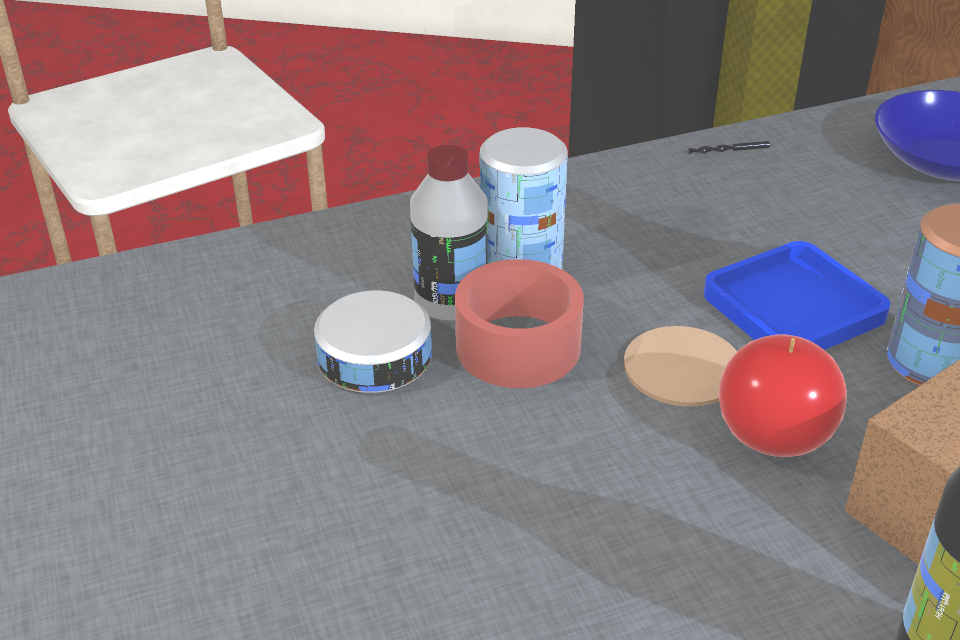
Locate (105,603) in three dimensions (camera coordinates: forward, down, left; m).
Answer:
(0.722, 0.170, 0.224)

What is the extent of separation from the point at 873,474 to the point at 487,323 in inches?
10.96

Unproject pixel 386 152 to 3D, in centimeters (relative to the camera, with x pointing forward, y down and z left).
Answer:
(289.5, -40.2, 22.4)

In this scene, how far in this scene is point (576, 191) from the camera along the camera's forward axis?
1.083 m

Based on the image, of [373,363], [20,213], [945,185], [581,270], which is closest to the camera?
[373,363]

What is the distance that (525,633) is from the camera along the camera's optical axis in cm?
70.4

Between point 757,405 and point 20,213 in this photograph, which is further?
point 20,213

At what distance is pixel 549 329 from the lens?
0.850 m

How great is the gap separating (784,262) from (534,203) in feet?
0.761

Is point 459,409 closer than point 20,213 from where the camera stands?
Yes

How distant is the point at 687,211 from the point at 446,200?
272 millimetres

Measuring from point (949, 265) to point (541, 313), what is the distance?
0.972 feet

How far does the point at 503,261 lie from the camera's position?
91.5cm

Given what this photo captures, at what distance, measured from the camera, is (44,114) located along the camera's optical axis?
6.883 feet

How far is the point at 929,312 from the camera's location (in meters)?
0.833

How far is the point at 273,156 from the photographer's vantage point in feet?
6.603

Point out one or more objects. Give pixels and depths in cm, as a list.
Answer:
- bottle [446,230]: 88.5 cm
- coaster [678,365]: 88.6 cm

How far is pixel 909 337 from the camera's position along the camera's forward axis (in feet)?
2.808
